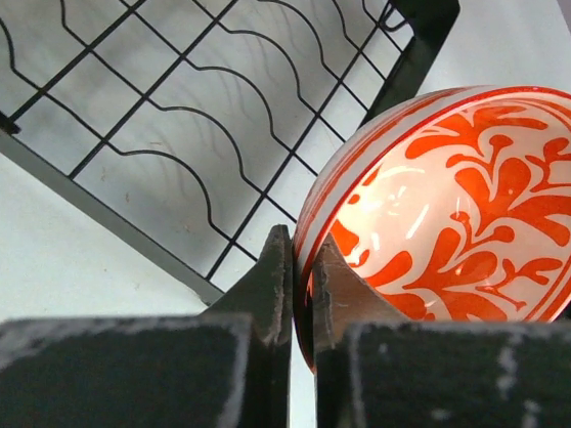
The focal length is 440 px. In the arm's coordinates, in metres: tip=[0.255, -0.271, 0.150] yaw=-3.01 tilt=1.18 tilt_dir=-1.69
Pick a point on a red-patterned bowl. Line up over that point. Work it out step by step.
Red-patterned bowl: at (458, 218)
Spot straight below the gripper: (194, 255)
Gap right in the picture ≈ 0.061 m
Gap up in the picture ≈ 0.009 m
Picture right, in the arm's axes = (cos(yaw), sin(yaw)) = (cos(-3.01), sin(-3.01)) = (-0.991, -0.131)
Picture up, in the arm's axes = (-sin(yaw), cos(yaw)) = (0.131, -0.991)
Move = gap right × picture right + gap up × picture up = 0.061 × (-0.991, -0.131) + 0.009 × (0.131, -0.991) = (-0.059, -0.017) m
New position = tip + move = (0.255, -0.271) + (-0.059, -0.017) = (0.196, -0.288) m
Length of the move = √((-0.059)² + (-0.017)²) = 0.061 m
Already lined up (within 0.02 m)? 0.061 ≥ 0.02, so no
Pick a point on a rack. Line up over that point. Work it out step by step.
Rack: at (170, 79)
Spot straight below the gripper: (194, 255)
Gap right in the picture ≈ -0.023 m
Gap up in the picture ≈ 0.101 m
Picture right, in the arm's axes = (cos(yaw), sin(yaw)) = (cos(-3.01), sin(-3.01)) = (-0.991, -0.131)
Picture up, in the arm's axes = (-sin(yaw), cos(yaw)) = (0.131, -0.991)
Move = gap right × picture right + gap up × picture up = -0.023 × (-0.991, -0.131) + 0.101 × (0.131, -0.991) = (0.036, -0.097) m
New position = tip + move = (0.255, -0.271) + (0.036, -0.097) = (0.291, -0.368) m
Length of the move = √(0.036² + (-0.097)²) = 0.103 m
Already lined up (within 0.02 m)? 0.103 ≥ 0.02, so no
